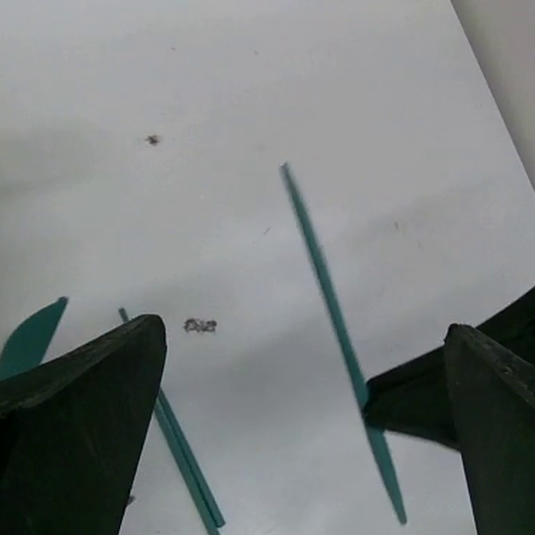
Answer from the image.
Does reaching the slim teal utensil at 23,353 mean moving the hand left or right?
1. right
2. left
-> 2
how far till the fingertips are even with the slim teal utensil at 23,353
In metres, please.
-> 0.017 metres
